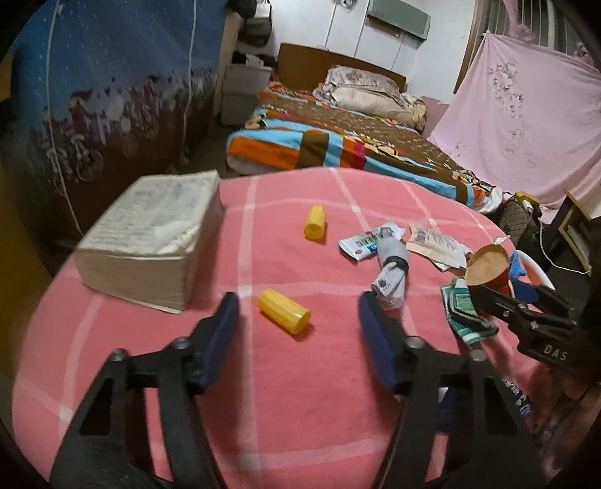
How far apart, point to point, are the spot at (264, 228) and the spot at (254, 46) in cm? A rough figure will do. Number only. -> 253
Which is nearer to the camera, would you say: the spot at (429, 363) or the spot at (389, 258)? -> spot at (429, 363)
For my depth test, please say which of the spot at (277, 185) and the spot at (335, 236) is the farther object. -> spot at (277, 185)
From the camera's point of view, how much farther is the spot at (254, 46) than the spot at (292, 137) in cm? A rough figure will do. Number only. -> 114
